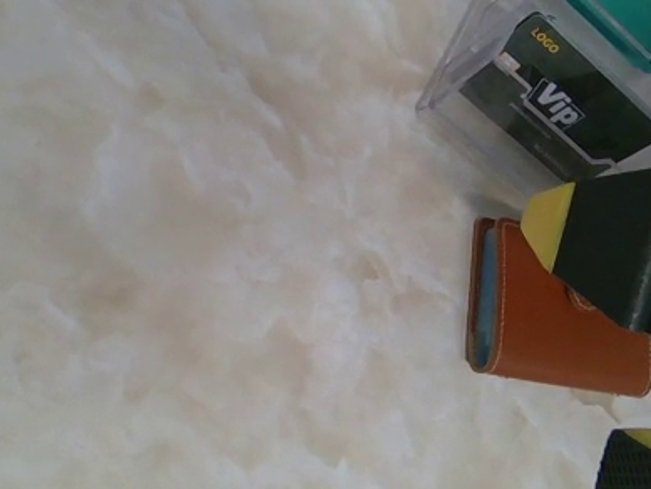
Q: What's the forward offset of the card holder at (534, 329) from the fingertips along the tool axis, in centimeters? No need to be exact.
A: 18 cm
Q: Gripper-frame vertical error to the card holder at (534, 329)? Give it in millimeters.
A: down 109 mm
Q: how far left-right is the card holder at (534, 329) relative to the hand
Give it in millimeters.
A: right 120 mm
